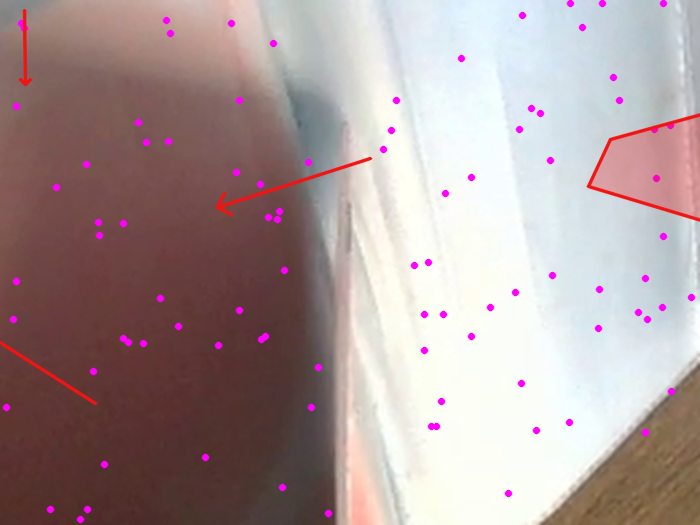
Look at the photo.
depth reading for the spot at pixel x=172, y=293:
95 mm
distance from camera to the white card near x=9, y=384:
85 mm
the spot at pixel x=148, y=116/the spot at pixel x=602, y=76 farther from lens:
The spot at pixel x=602, y=76
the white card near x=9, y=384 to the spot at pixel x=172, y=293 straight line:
17 mm
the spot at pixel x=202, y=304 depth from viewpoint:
98 mm
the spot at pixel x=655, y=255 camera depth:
151 mm
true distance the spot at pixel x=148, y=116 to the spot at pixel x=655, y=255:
87 mm
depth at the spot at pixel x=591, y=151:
134 mm
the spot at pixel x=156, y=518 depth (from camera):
99 mm
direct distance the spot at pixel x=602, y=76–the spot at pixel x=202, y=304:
63 mm
